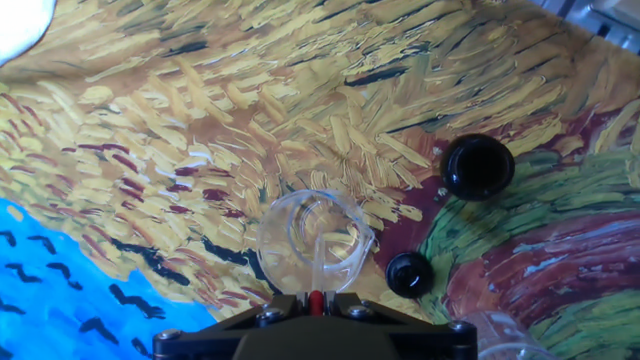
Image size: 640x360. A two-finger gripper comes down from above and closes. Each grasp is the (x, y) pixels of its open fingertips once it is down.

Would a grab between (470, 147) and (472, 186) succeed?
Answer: No

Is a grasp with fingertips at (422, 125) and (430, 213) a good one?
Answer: No

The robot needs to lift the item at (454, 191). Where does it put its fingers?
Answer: [[468, 121], [473, 212]]

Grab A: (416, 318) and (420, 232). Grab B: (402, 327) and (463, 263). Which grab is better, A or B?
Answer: A

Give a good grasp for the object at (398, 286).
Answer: [[375, 280], [442, 268]]

